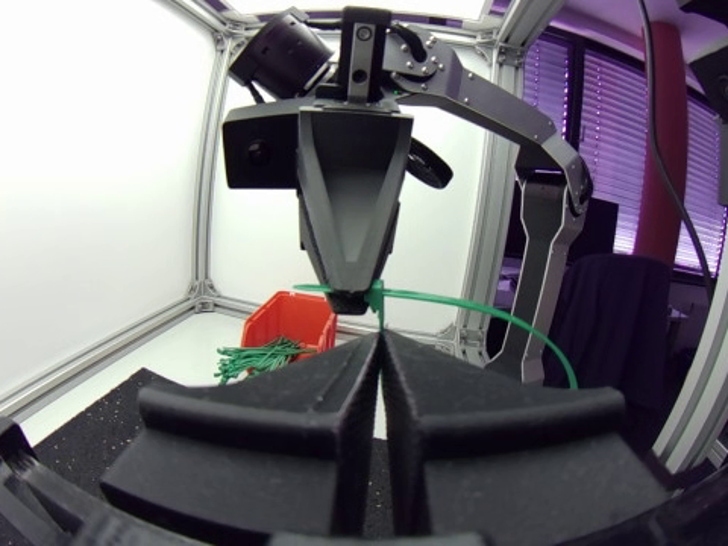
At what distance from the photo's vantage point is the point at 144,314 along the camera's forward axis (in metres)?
0.692

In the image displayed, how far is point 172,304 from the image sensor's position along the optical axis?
0.795m

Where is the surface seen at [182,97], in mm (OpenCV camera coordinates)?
(-442, -408, 664)

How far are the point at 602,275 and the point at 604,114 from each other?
2.078 metres

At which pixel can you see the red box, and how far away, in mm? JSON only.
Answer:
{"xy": [293, 317], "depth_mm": 764}

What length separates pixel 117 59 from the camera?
16.85 inches

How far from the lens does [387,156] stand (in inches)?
5.47

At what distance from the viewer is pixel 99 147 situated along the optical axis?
1.534 ft

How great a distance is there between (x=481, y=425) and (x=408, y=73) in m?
0.259

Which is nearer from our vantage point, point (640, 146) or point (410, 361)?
point (410, 361)

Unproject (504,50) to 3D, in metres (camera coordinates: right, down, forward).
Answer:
(0.315, -0.500, 0.614)

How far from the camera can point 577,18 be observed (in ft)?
5.215

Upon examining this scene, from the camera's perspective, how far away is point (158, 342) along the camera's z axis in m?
0.664

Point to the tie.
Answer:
[517, 322]

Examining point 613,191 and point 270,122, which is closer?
point 270,122

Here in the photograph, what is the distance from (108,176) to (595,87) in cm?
301.9

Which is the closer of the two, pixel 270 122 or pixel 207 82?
pixel 270 122

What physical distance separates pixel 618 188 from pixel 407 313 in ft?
7.903

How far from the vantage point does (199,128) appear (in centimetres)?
76.6
